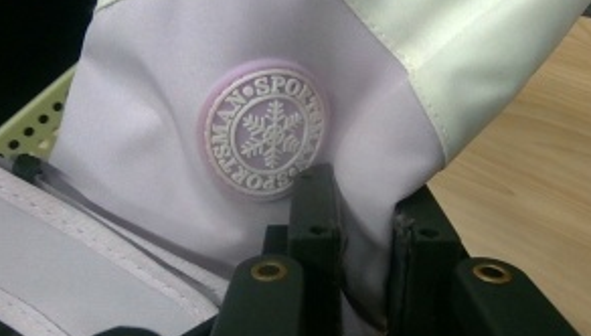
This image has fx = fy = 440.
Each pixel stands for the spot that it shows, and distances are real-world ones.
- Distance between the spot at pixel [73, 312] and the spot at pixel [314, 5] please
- approximately 7.6 cm
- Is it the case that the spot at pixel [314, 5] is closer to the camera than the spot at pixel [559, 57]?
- yes
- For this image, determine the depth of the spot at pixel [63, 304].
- approximately 8.2 cm
